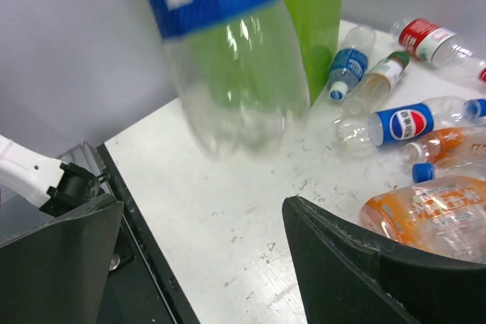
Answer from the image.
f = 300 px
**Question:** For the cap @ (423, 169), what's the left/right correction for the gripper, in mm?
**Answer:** That's 307 millimeters to the right.

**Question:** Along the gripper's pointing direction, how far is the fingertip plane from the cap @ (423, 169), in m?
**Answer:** Approximately 0.176 meters.

